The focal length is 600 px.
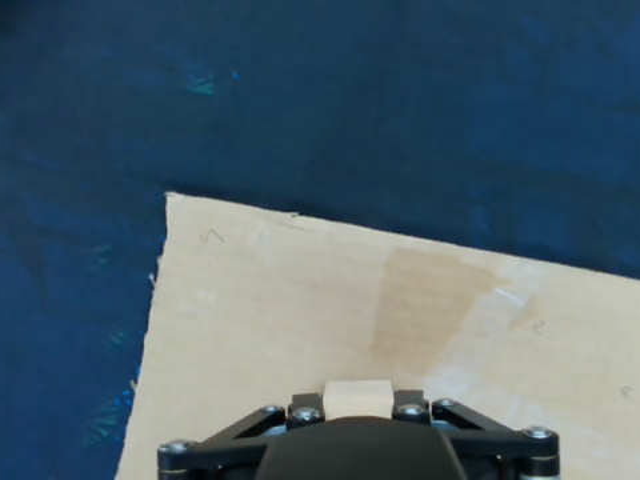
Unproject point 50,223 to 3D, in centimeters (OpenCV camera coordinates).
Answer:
(-13.1, -0.8, 30.6)

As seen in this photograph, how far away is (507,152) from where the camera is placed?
28.8 cm

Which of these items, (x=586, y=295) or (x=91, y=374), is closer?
(x=586, y=295)

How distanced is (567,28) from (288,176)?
152 millimetres

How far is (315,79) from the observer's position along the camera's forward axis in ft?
0.964

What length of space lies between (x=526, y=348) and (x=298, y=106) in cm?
16.2

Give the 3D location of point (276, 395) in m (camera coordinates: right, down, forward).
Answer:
(-0.021, 0.076, 0.297)

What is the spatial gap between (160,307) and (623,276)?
0.227 metres

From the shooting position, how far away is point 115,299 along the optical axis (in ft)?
0.999

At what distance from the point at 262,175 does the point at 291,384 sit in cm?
10.4

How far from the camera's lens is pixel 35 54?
30.4 cm

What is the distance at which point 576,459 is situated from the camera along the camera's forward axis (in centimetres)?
28.7

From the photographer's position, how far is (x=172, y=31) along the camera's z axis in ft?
0.979

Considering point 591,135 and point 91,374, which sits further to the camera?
point 91,374

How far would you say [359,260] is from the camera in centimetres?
29.3

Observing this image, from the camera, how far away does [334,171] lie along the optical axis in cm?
29.5

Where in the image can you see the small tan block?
(358, 396)
